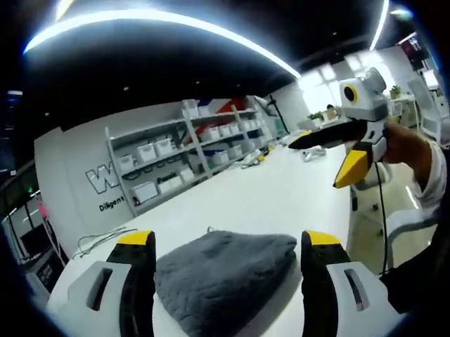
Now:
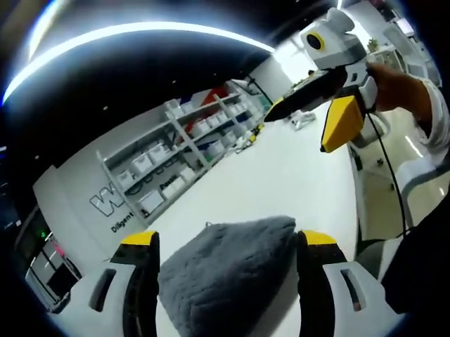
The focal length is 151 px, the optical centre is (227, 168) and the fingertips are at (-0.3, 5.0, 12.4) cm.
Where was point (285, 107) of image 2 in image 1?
[307, 141]
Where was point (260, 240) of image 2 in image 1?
[267, 251]
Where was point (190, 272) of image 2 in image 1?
[195, 268]
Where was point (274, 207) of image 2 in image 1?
[273, 225]
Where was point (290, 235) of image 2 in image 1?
[291, 251]
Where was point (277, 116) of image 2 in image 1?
[298, 146]
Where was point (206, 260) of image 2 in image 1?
[213, 261]
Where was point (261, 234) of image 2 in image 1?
[268, 246]
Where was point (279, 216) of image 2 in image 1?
[283, 235]
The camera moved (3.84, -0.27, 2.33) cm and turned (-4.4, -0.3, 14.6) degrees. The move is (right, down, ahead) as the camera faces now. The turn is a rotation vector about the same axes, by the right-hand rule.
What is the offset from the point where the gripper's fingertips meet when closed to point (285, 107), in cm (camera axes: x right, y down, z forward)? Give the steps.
In image 1: (307, 141)
Lens distortion: too large to triangulate
Estimated depth ≈ 21.2 cm
Right of the camera ≈ 9.1 cm
Down from the camera ≈ -9.5 cm
Offset = (right, down, depth) - fingertips = (9.1, -9.5, 21.2) - (-0.3, 5.0, 12.4) = (9.4, -14.5, 8.8) cm
Between the fingers? no
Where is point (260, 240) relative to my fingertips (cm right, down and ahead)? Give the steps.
In image 1: (267, 251)
Lens distortion: too large to triangulate
Estimated depth ≈ 14.8 cm
Right of the camera ≈ 3.6 cm
Down from the camera ≈ 7.9 cm
Offset = (right, down, depth) - fingertips = (3.6, 7.9, 14.8) - (-0.3, 5.0, 12.4) = (3.9, 2.9, 2.4) cm
Between the fingers? no
